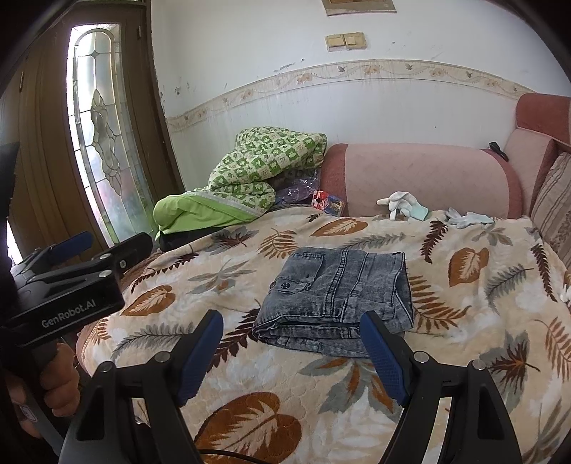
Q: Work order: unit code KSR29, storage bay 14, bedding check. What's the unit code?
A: The unit code is KSR29.
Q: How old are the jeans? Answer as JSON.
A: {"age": null, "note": "can't tell from the photo"}
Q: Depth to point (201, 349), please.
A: 90 mm
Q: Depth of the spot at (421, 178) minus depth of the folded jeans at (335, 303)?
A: 313 mm
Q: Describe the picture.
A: A gripper reaches over a bed with a leaf-print sheet, where folded jeans lie in the middle and a green-and-white patterned cover is piled in the back corner.
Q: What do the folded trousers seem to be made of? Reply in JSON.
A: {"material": "denim"}
